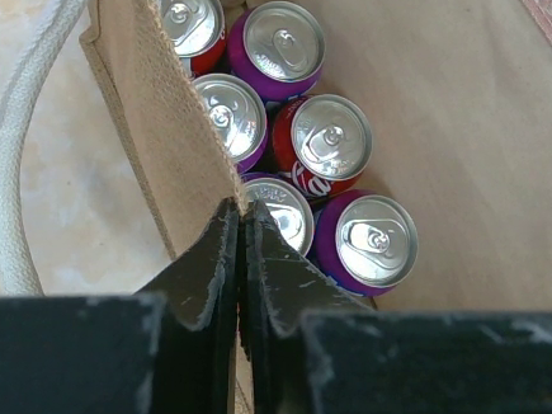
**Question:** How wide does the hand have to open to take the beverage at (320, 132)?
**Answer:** roughly 61 millimeters

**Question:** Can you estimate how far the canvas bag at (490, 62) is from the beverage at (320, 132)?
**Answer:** roughly 99 millimeters

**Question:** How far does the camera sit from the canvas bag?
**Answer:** roughly 231 millimeters

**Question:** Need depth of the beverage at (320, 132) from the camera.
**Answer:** roughly 293 millimeters

